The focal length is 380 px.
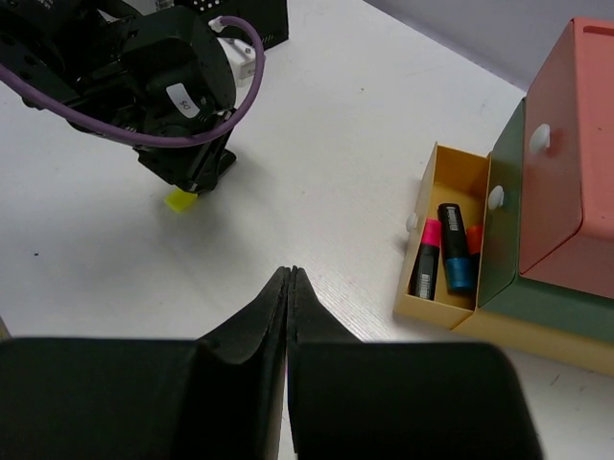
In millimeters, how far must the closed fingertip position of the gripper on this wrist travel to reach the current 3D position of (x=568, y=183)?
179

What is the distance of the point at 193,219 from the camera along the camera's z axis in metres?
0.45

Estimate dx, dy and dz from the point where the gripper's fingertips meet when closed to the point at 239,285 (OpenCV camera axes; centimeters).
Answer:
(-6.8, 3.7, 26.0)

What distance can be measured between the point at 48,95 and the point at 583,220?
324mm

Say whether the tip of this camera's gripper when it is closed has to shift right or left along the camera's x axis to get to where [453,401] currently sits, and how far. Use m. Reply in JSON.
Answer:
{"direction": "right", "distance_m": 0.018}

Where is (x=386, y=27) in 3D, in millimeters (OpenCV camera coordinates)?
(131, -348, 622)

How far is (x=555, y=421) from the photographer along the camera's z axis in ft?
1.12

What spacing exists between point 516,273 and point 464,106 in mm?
356

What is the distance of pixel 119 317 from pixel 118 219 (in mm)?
124

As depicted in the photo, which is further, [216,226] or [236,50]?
[216,226]

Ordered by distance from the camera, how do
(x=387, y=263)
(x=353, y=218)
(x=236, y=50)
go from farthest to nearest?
1. (x=353, y=218)
2. (x=387, y=263)
3. (x=236, y=50)

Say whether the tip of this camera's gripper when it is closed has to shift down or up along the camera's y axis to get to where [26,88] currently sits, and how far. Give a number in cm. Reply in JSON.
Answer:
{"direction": "up", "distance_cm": 10.6}

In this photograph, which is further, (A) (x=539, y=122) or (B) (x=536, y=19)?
(B) (x=536, y=19)

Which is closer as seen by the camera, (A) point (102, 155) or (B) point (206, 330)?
(B) point (206, 330)

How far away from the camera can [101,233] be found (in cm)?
44.4

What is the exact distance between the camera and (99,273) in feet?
1.37

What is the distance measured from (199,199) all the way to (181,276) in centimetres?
10.2

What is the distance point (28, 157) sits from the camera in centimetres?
50.2

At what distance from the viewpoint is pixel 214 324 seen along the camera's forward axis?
389 mm

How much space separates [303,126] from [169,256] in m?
0.25

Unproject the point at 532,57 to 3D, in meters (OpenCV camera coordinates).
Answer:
(0.320, -0.254, 0.528)

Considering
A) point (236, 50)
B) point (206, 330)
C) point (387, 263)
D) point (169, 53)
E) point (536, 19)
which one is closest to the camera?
point (169, 53)

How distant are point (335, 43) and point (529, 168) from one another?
430 mm

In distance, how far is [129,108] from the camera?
0.883ft

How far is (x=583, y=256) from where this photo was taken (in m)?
0.21

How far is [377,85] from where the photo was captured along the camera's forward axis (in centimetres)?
55.4

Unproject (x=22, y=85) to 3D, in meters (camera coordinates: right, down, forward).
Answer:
(-0.171, -0.090, 0.224)
